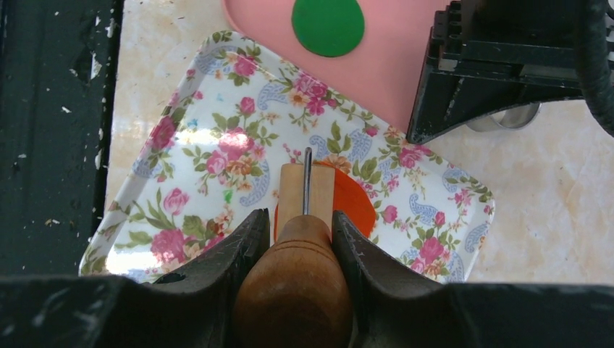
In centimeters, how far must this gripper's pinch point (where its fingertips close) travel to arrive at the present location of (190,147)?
12.8

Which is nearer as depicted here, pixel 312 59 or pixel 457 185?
pixel 312 59

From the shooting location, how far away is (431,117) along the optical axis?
239mm

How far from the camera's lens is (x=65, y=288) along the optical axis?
0.110ft

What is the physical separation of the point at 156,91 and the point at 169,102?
0.012 metres

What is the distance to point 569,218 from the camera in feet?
1.135

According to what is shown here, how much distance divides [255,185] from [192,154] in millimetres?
53

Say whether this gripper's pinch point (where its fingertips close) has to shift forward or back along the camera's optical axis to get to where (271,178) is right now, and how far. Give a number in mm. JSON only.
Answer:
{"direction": "forward", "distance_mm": 104}

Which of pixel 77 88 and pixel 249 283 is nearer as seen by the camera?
pixel 249 283

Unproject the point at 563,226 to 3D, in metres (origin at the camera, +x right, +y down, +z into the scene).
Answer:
(0.286, 0.056, 0.344)

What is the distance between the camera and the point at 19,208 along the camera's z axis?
208 millimetres

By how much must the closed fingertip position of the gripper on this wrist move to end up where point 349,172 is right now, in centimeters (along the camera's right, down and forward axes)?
(4.0, -2.3, 12.1)

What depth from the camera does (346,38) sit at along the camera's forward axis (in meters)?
0.263

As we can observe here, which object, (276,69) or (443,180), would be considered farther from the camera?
(443,180)

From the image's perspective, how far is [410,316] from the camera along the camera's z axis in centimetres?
4.6

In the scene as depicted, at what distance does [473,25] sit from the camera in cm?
17.6

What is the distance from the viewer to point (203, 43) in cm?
22.5

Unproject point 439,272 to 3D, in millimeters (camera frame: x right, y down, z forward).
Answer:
(127, 92, 297)

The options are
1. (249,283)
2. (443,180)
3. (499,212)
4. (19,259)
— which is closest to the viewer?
(249,283)

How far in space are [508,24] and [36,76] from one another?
295 millimetres

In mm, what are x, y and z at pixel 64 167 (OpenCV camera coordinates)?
(-169, -6, 215)

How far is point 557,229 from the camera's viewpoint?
34.2 centimetres

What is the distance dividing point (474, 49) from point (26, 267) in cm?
31.4

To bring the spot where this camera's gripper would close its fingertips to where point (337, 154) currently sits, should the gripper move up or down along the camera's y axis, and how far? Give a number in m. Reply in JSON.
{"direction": "up", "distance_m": 0.038}

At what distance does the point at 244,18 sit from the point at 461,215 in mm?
263

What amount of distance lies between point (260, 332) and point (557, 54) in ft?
0.640

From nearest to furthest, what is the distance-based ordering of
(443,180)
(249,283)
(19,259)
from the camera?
(249,283)
(19,259)
(443,180)
